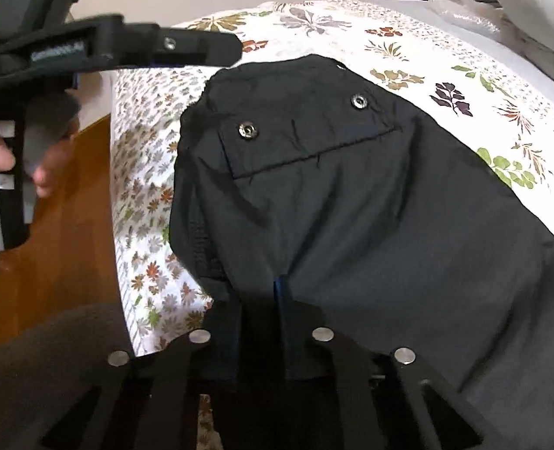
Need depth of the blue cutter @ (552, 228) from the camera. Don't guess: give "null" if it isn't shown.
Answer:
null
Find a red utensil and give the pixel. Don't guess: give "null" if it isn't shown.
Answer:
null
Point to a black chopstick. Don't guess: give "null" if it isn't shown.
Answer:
null
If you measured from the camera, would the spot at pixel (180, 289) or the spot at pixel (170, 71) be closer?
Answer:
The spot at pixel (180, 289).
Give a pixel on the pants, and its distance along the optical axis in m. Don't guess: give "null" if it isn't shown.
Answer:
(347, 203), 0.140 m
